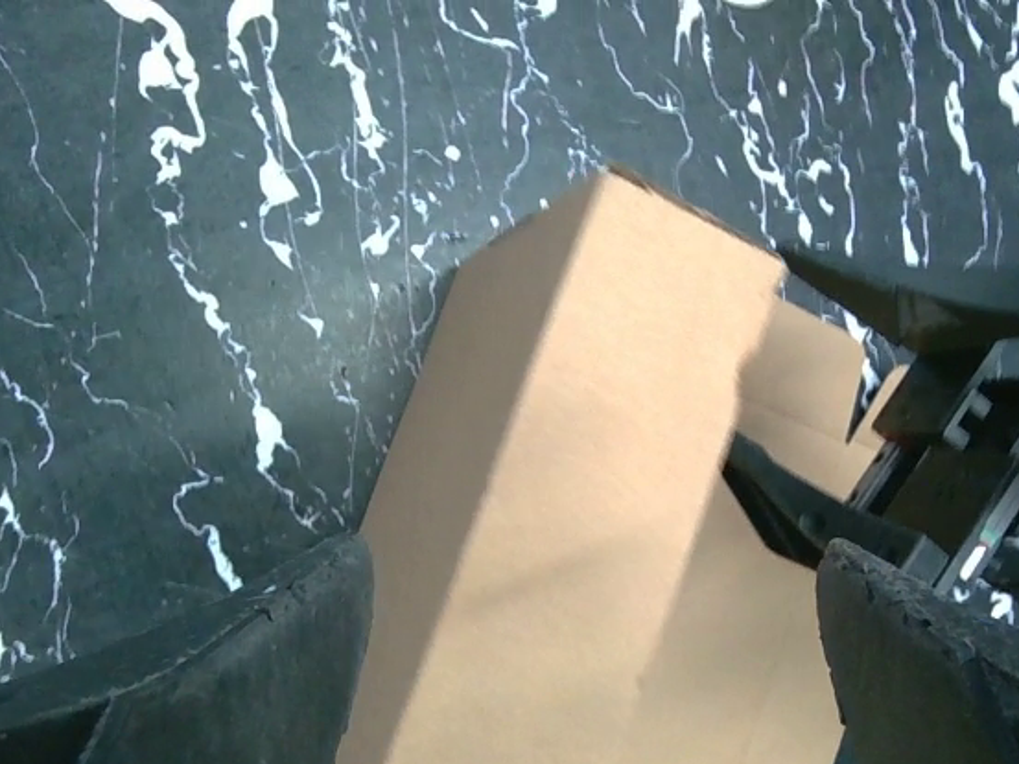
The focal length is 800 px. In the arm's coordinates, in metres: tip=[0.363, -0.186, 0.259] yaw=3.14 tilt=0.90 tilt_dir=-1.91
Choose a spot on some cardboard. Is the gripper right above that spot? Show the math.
Cardboard: at (583, 588)
Going straight down, the gripper lands at: (507, 508)
Offset right in the picture: about 0.020 m
Offset up in the picture: about -0.022 m
Picture right, in the arm's axes = (cos(yaw), sin(yaw)) = (cos(3.14), sin(3.14)) = (-1.000, 0.002)
Picture up, in the arm's axes = (-sin(yaw), cos(yaw)) = (-0.002, -1.000)
Move = offset right * picture right + offset up * picture up = 0.020 * (-1.000, 0.002) + (-0.022) * (-0.002, -1.000) = (-0.020, 0.022) m
Target = tip + move = (0.363, -0.186) + (-0.020, 0.022) = (0.343, -0.164) m
Distance to move = sqrt((-0.020)^2 + 0.022^2) = 0.030 m
Lined up (within 0.02 m)? 0.030 >= 0.02, so no
